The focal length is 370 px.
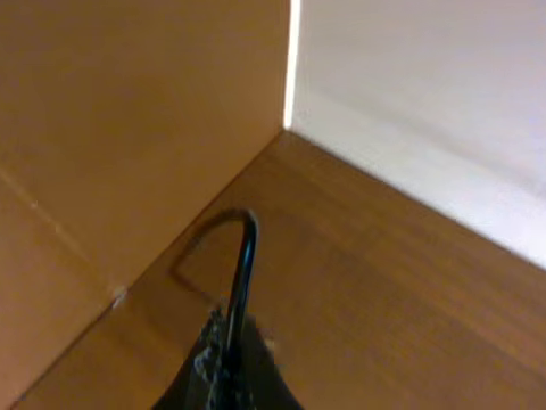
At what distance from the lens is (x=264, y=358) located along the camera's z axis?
7.2 centimetres

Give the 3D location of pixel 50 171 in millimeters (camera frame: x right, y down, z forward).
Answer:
(-205, -31, 321)

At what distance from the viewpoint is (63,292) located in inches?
16.62

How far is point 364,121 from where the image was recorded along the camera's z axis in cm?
59.7

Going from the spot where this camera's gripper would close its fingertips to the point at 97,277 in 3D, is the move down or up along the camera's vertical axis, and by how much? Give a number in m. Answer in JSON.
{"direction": "down", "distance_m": 0.061}

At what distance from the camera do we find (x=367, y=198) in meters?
0.636

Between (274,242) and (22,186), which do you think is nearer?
(22,186)

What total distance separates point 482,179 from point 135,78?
0.477 m

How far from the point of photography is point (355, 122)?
0.610 meters

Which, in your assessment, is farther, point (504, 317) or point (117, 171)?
point (504, 317)

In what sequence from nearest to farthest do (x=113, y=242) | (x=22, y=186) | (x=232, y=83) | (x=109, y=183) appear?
(x=22, y=186) → (x=109, y=183) → (x=113, y=242) → (x=232, y=83)

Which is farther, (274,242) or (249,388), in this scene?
(274,242)

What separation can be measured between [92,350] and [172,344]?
0.362 feet

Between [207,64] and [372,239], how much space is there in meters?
0.360

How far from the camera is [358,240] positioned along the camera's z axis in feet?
1.947

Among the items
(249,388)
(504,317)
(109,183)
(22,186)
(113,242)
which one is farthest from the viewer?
(504,317)

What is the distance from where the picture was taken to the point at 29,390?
0.454 meters

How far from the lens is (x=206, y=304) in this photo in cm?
52.8

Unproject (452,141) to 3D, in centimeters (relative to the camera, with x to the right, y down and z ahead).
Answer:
(24.5, -8.7, 53.1)

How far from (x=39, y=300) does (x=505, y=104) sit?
1.917 ft

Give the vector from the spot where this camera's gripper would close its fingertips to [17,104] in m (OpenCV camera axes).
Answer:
(-0.187, -0.112, 0.171)

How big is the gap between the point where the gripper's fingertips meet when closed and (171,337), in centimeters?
45.1

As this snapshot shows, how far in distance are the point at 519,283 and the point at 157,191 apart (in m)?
0.534

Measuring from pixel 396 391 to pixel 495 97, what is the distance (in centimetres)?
37.8

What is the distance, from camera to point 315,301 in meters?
0.538

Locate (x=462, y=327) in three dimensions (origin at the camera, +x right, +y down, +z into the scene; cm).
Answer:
(25.8, 16.8, 52.9)

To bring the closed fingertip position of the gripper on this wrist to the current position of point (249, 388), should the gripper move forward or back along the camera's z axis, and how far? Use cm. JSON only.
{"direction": "back", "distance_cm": 3.3}
